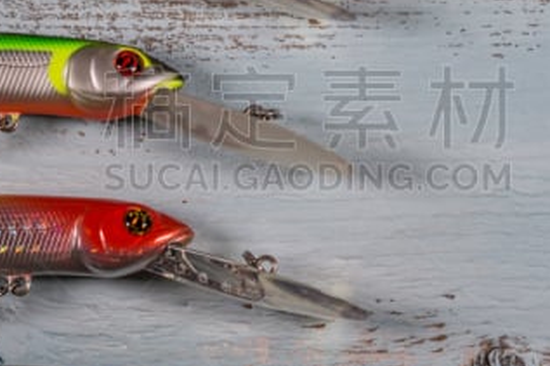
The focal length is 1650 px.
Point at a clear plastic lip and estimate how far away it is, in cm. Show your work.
Location: (250, 285)
Opposite edges: (155, 259), (366, 316)
Size in the image = sqrt((366 - 155)**2 + (316 - 259)**2) = 219 px
Actual size ~ 5.0 cm
Depth = focal length * actual size / size in the image = 1650 * 5.0 / 219 = 37.7 cm
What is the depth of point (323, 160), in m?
0.387
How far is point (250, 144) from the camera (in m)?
0.384
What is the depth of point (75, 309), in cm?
38.5
